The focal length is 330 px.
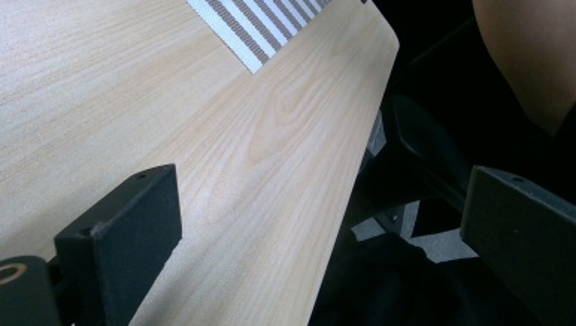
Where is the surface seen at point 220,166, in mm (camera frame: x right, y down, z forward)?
(-32, 2, 155)

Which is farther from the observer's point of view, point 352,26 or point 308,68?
point 352,26

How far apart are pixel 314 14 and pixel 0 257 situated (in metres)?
0.271

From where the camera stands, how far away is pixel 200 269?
130 mm

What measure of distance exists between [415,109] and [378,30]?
0.105 m

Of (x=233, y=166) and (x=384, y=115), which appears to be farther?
(x=384, y=115)

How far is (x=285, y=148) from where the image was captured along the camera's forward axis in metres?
0.191

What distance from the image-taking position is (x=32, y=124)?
11.0 centimetres

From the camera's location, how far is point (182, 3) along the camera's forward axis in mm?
180

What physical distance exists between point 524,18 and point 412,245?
23.9 cm

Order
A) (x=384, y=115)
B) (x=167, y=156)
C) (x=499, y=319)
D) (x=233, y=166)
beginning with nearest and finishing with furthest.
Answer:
(x=167, y=156) → (x=233, y=166) → (x=499, y=319) → (x=384, y=115)

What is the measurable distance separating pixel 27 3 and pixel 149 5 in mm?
53

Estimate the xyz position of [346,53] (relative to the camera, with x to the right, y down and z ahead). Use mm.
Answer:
(55, -103, 300)

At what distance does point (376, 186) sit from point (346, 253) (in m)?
0.184

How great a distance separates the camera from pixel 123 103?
13.5 centimetres

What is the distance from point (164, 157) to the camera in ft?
0.453

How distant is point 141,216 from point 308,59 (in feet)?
0.669

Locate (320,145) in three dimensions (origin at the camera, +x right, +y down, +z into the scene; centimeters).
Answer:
(2.1, -1.2, 21.6)

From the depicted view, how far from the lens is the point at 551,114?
0.975ft

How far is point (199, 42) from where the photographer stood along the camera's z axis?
178mm

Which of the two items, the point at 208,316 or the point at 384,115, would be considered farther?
the point at 384,115

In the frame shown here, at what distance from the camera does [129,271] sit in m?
0.070

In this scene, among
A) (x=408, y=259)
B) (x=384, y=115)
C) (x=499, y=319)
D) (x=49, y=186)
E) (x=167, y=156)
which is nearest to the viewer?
(x=49, y=186)
